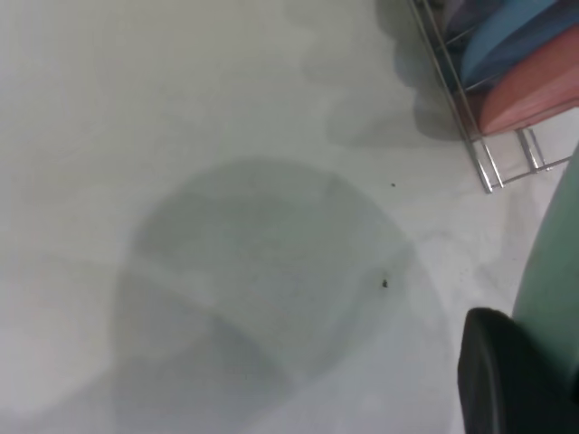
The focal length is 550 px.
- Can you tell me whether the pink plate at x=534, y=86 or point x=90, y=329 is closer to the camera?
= point x=90, y=329
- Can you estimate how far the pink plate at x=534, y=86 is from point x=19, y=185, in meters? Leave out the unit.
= 0.256
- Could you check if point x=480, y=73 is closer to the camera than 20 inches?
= Yep.
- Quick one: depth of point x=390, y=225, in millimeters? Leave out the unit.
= 317
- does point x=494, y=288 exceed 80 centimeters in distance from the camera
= Nope.
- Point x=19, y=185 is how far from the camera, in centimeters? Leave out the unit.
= 19.1
